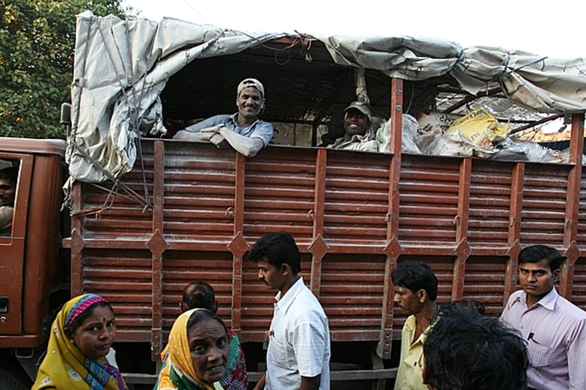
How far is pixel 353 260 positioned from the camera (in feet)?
9.40

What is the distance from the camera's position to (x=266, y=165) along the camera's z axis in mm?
2743

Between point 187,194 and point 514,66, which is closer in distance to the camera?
point 187,194

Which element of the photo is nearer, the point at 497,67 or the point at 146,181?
the point at 146,181

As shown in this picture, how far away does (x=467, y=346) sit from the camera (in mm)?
1033

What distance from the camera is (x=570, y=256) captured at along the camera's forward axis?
3149mm

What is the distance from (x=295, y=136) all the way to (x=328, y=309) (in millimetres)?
3171

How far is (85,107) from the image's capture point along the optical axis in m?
2.47

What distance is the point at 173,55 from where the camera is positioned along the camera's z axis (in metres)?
2.68

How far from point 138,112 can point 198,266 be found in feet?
3.53

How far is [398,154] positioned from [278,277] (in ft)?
4.50

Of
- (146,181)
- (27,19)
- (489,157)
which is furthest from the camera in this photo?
(27,19)

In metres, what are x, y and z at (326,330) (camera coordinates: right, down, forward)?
(0.17, 0.70, 2.07)

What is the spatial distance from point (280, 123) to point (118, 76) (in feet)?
9.87

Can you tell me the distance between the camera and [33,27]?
793 cm

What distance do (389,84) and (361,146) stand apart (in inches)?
39.5

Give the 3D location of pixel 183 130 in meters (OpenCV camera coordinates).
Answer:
(-0.77, -0.45, 2.83)

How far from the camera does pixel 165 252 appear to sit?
8.53 ft

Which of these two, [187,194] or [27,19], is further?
[27,19]

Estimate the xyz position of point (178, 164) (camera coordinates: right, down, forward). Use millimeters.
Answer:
(-758, -198, 2630)

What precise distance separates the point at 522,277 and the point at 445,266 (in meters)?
0.59

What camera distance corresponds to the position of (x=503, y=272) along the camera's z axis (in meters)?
3.13

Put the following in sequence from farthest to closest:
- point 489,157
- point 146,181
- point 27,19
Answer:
point 27,19, point 489,157, point 146,181
